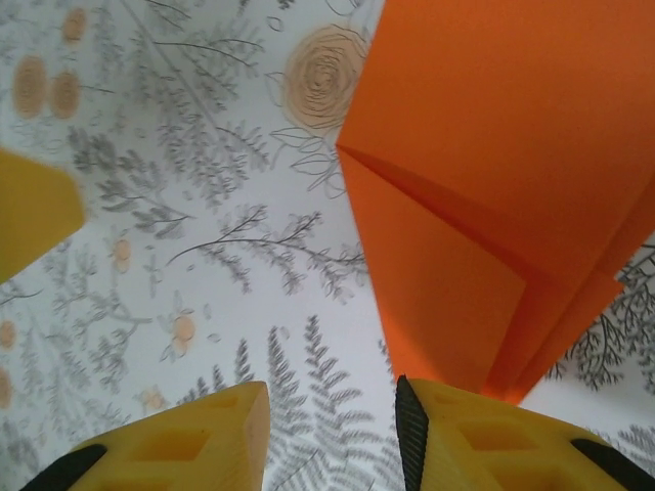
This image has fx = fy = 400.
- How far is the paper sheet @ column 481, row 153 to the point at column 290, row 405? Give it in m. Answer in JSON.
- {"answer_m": 0.120}
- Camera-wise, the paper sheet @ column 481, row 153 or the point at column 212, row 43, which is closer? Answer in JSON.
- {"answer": "paper sheet @ column 481, row 153"}
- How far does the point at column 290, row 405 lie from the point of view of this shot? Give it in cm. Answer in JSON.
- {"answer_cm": 16.3}
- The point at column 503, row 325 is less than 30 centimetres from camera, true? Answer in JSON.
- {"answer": true}
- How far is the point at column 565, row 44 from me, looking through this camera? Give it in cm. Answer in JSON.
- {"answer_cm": 10.5}
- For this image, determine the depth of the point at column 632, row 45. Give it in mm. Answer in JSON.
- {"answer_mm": 100}
